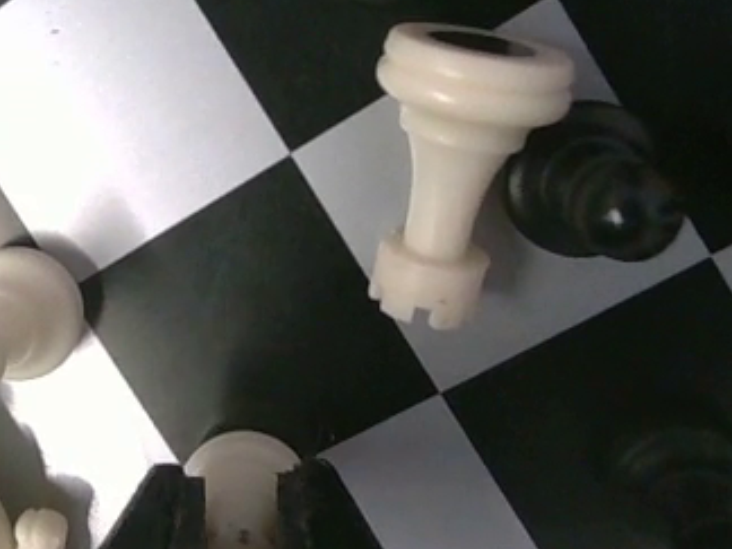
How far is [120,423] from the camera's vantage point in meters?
0.11

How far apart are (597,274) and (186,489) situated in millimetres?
48

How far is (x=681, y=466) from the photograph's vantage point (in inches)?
3.77

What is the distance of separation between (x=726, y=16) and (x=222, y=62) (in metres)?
0.05

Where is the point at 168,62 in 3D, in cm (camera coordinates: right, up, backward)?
(-2.2, 2.3, -9.4)

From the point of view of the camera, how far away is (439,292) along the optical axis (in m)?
0.09

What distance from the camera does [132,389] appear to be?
0.10 m

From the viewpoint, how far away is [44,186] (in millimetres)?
98

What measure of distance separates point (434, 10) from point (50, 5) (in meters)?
0.04

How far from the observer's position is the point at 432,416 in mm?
104

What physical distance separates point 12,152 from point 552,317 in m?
0.06

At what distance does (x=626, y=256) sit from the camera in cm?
7.8

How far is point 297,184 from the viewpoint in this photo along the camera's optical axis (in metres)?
0.10

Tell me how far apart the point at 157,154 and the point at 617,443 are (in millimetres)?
59

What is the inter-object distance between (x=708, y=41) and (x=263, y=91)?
4.5 centimetres

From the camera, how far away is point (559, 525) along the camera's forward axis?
106 mm

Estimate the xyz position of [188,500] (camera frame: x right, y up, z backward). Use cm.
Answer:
(-1.6, -2.0, -7.9)

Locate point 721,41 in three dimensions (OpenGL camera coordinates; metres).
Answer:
(0.035, 0.023, -0.091)
